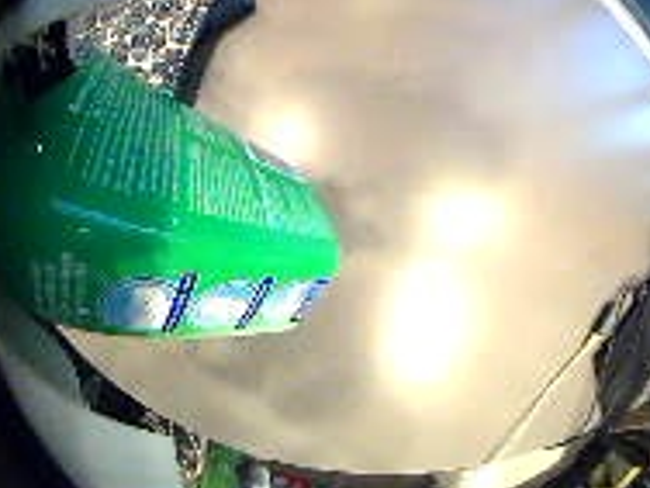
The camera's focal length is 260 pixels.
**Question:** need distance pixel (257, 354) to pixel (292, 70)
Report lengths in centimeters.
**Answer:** about 27.0 cm

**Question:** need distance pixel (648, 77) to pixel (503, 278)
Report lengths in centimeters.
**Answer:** about 67.0 cm

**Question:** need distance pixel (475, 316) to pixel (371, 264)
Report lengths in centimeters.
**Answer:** about 13.5 cm

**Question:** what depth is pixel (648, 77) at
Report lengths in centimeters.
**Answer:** about 19.0 cm

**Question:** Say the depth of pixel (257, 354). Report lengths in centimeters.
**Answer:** about 26.0 cm

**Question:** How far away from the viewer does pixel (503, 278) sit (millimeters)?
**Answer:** about 256 mm

